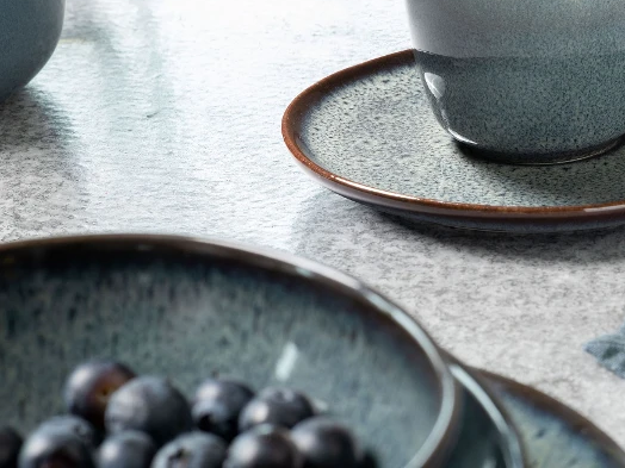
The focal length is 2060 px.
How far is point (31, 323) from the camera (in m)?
0.46
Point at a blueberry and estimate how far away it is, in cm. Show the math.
Pixel: (149, 410)
Edge pixels: (107, 405), (191, 416)
Size in the image = √((191 − 107)² + (416 − 405)²) = 85 px
Physical size ≈ 1.8 cm
Distance from the camera = focal length × physical size / size in the image = 2060 × 1.8 / 85 = 43.6 cm
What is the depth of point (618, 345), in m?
0.53
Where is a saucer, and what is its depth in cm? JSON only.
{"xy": [596, 192], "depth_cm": 58.7}
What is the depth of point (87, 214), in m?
0.61
